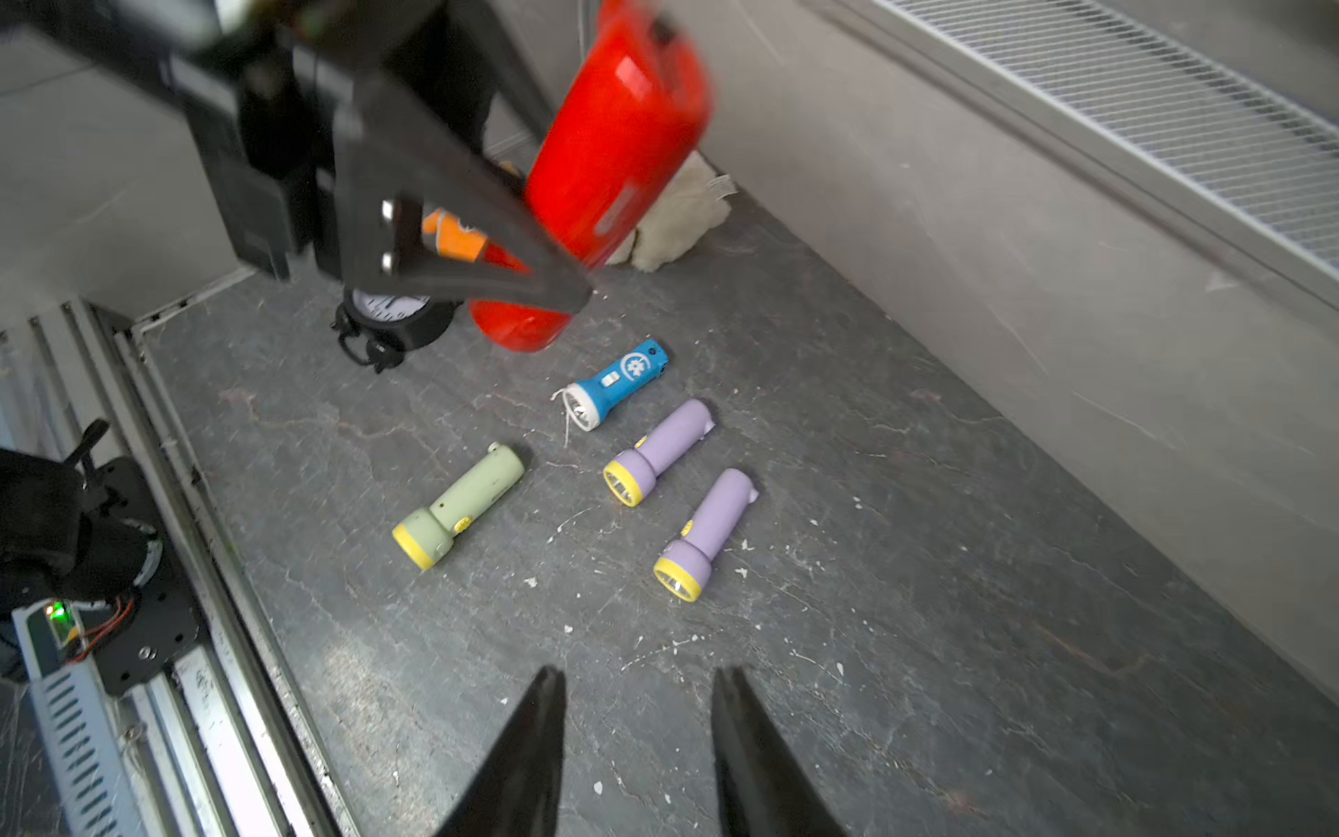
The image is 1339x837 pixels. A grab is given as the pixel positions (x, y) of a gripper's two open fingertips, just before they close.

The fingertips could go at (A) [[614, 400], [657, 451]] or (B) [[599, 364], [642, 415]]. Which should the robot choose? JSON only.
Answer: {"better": "B", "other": "finger_hits_object"}

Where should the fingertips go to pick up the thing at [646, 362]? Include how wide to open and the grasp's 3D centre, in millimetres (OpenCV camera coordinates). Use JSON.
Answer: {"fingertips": [[601, 365], [634, 417]], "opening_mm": 69, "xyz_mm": [-30, -29, 504]}

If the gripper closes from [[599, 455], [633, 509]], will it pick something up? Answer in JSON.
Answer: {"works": false, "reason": "off_balance"}

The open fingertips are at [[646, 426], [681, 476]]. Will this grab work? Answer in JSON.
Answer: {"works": true}

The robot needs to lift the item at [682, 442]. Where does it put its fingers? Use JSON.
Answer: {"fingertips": [[641, 423], [674, 490]]}

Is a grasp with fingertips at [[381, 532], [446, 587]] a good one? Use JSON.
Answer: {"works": false, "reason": "off_balance"}

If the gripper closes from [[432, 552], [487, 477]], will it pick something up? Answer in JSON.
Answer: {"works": false, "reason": "too_narrow"}

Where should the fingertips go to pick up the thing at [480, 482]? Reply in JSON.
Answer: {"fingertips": [[436, 483], [490, 541]]}

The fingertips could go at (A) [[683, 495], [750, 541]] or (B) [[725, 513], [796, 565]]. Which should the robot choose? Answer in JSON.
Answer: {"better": "A", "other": "finger_hits_object"}

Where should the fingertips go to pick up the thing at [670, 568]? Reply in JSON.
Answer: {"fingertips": [[681, 515], [732, 552]]}

